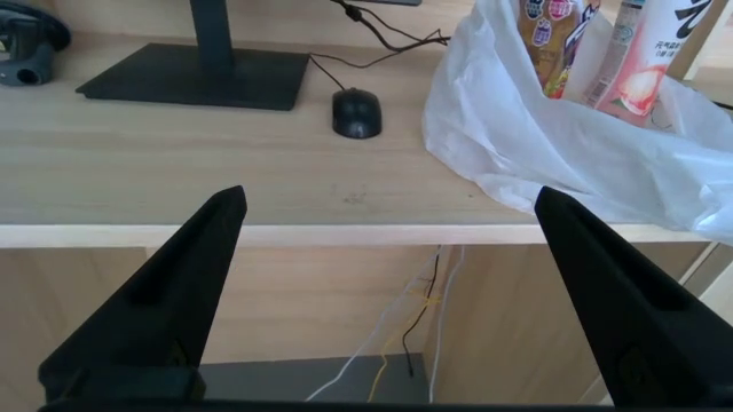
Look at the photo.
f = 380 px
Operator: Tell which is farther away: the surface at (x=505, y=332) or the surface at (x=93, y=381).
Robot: The surface at (x=505, y=332).
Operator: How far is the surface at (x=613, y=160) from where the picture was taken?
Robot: 24.1cm.
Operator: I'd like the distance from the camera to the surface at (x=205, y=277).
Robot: 9.8cm.
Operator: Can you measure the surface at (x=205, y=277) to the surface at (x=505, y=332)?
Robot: 70.5cm.
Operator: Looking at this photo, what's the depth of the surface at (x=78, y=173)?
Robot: 28.9cm.
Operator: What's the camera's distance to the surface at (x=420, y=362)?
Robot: 117.1cm.
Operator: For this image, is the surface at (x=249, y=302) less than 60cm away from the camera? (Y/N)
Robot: N.
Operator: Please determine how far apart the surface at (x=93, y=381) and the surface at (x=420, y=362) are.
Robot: 121.0cm.
